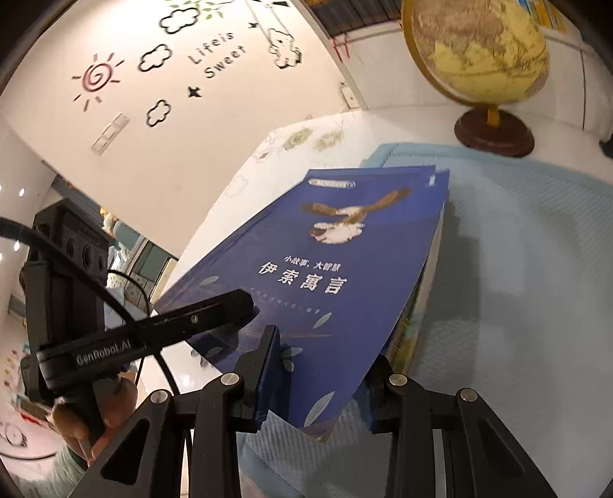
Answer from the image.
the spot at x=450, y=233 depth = 21.4 cm.
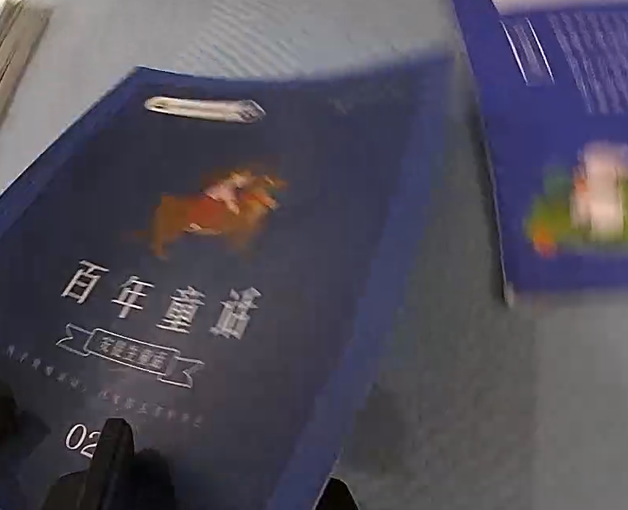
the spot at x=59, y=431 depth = 12.6 cm.
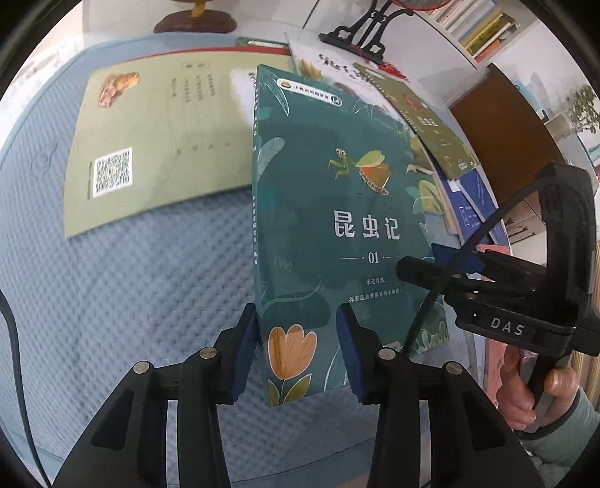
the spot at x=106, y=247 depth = 9.5 cm.
